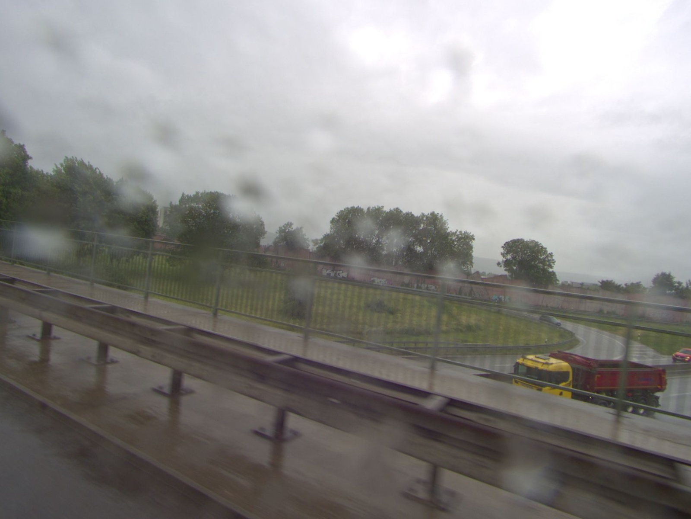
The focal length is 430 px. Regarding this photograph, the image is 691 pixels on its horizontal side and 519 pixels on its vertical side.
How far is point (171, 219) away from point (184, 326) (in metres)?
66.2

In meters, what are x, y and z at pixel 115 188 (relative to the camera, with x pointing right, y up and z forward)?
(-35.29, 10.37, 65.83)

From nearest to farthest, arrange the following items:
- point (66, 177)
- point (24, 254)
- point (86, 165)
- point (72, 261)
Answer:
point (72, 261) → point (24, 254) → point (66, 177) → point (86, 165)

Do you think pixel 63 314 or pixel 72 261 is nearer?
pixel 63 314

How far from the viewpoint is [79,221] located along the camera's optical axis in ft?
193

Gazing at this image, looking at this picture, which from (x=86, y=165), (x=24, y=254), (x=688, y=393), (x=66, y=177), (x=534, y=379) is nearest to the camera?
(x=688, y=393)

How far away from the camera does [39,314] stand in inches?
195

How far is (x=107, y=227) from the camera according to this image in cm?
6955

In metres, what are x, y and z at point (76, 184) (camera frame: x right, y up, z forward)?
(-37.68, 10.02, 60.11)

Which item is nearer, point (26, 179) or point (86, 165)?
point (26, 179)

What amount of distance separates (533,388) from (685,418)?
39.2 feet

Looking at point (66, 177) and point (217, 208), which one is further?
point (217, 208)

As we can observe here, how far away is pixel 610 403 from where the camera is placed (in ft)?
82.3

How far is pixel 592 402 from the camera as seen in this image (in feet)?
82.2

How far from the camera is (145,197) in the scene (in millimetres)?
67459

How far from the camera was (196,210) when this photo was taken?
226 feet

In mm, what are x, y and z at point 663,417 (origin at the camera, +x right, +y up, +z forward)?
(20282, -9679, 26848)

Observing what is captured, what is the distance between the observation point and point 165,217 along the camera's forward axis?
223ft

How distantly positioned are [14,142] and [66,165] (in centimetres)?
2967

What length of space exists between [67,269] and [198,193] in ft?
217

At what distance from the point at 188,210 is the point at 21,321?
2598 inches

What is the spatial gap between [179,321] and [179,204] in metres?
68.3

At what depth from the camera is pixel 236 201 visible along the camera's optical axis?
2836 inches
